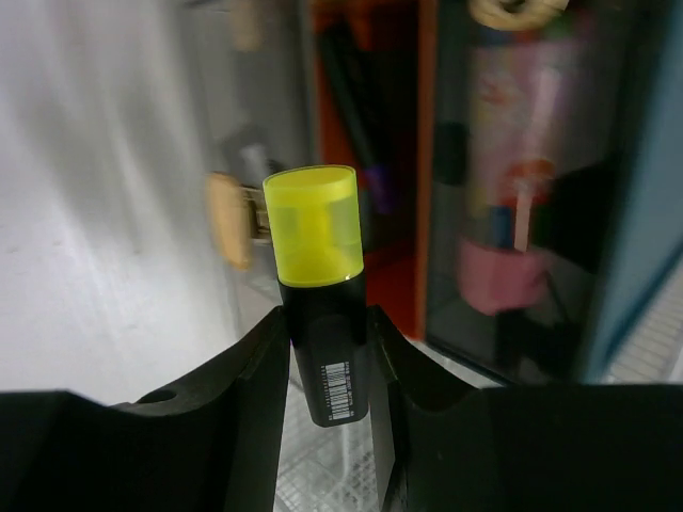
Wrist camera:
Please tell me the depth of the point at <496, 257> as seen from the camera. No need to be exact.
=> 0.18 meters
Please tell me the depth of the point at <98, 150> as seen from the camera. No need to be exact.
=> 0.23 meters
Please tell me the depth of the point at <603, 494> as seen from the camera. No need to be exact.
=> 0.03 meters
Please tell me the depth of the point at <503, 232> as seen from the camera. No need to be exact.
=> 0.18 meters
